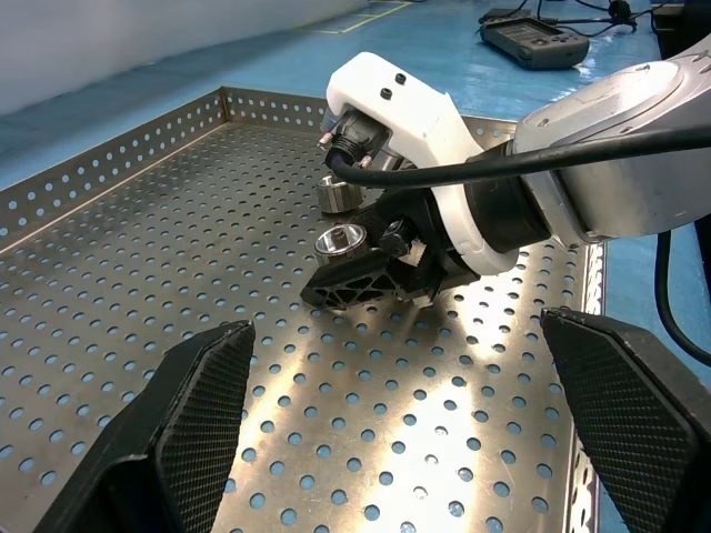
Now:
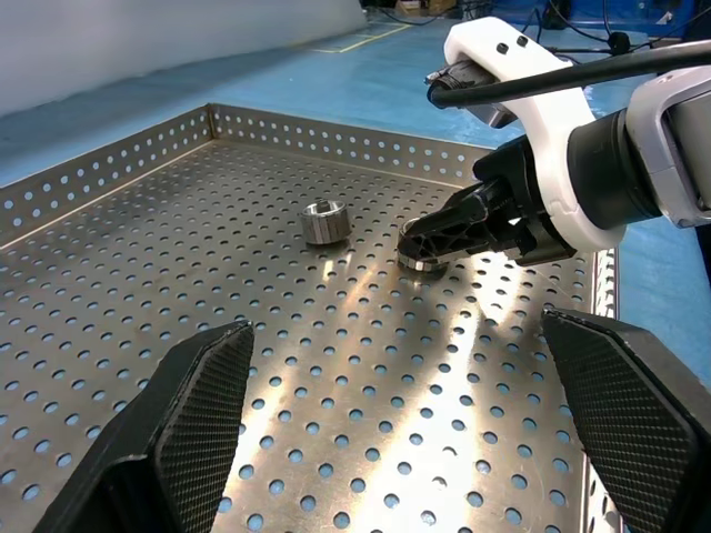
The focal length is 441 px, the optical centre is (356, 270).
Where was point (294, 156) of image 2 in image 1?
[305, 134]
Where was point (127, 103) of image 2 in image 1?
[140, 91]
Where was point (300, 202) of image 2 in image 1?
[314, 176]
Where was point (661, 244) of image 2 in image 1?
hidden
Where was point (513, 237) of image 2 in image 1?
moved
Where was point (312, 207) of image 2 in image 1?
[327, 178]
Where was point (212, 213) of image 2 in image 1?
[233, 190]
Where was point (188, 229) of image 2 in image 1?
[212, 204]
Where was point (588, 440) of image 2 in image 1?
on the gripper
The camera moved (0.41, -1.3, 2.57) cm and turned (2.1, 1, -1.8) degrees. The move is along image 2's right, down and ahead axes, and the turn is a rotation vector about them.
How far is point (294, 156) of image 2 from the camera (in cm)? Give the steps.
Same point in image 1: (305, 134)
Lens distortion: small
Corrected for the turn = (305, 134) rotated by (-2.1, -1, 1.8) degrees = (302, 150)
Disparity in x = 302 - 294 = 8 px, too small to triangulate
Depth by eye ≈ 42.3 cm
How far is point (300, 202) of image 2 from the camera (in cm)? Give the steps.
Same point in image 1: (314, 176)
Lens distortion: small
Corrected for the turn = (314, 176) rotated by (-2.1, -1, 1.8) degrees = (309, 191)
Disparity in y = 191 - 202 = -11 px
Pixels from centre = 191 - 270 = -79 px
Depth = (focal length * move down - pixels from centre * move ahead) / disparity = (441 * (-1.3) - (-79) * 2.57) / (-11) = (-573.3 - (-203.03)) / (-11) = -370.27 / (-11) = 33.7 cm
